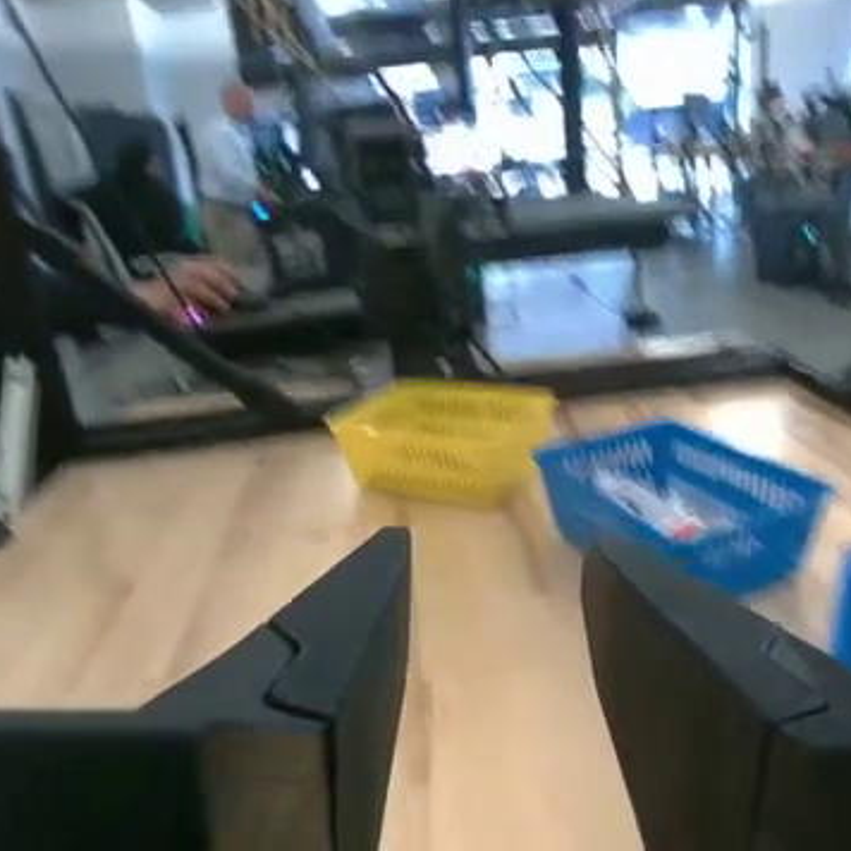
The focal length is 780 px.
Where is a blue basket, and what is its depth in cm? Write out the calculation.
Location: (744, 493)
Opposite edges: (537, 460), (808, 537)
Span in pixels = √((808 − 537)² + (537 − 460)²) = 282 px
Physical span ≈ 16.1 cm
Distance = focal length × physical span ÷ span in pixels = 780 × 16.1 ÷ 282 = 44.5 cm
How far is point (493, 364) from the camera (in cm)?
78.7
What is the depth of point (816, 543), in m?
0.476
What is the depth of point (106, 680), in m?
0.417
